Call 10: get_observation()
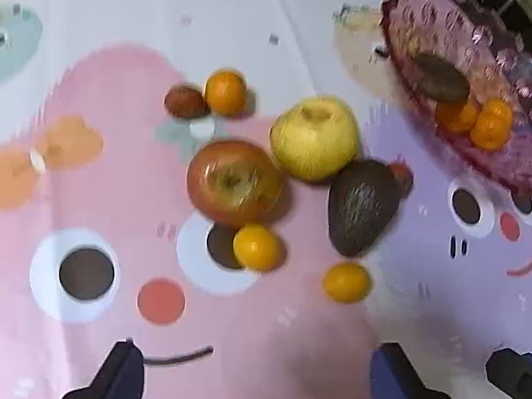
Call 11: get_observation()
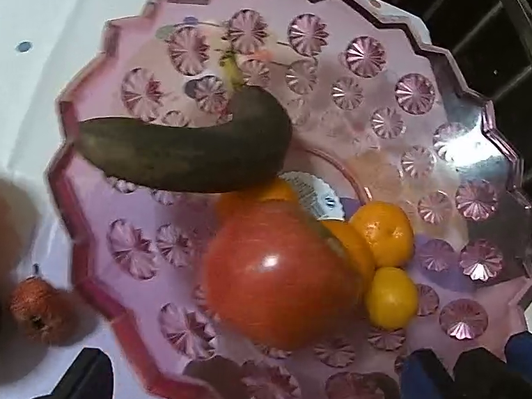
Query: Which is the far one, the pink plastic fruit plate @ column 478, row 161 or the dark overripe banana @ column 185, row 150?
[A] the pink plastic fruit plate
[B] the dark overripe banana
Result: A
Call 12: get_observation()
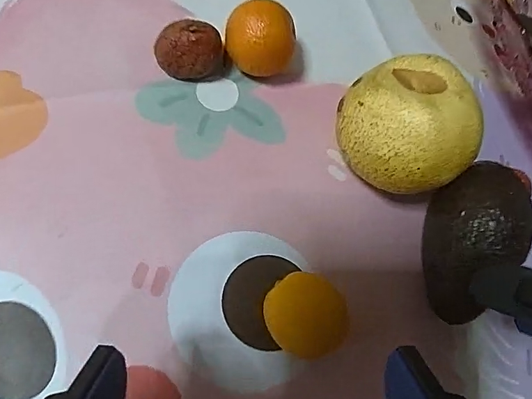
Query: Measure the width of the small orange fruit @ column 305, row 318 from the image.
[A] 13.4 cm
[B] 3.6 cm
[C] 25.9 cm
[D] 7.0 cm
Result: B
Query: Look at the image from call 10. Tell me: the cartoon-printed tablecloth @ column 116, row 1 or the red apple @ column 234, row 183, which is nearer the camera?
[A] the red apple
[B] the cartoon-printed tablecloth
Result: A
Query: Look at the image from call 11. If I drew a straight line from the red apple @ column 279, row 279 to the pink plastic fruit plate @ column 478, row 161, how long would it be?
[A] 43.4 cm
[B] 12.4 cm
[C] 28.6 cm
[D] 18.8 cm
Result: D
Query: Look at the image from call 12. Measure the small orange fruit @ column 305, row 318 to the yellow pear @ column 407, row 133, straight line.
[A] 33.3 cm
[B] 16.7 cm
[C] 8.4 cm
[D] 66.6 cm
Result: C
